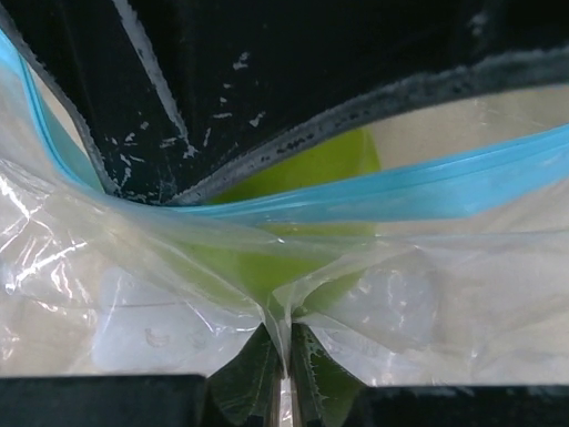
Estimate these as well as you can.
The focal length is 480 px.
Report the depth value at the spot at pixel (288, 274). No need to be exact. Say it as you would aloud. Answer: One hundred forty millimetres.
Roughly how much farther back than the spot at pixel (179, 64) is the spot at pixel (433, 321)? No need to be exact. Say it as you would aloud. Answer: One hundred twelve millimetres.
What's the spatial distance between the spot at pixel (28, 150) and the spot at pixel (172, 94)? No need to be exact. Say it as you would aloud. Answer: One hundred twenty-five millimetres.
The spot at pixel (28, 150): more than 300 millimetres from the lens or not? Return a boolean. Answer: False
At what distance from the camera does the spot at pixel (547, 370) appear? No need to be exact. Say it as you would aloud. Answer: One hundred eighty-two millimetres.
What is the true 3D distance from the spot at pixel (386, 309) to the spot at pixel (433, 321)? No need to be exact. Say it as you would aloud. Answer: Eighteen millimetres.
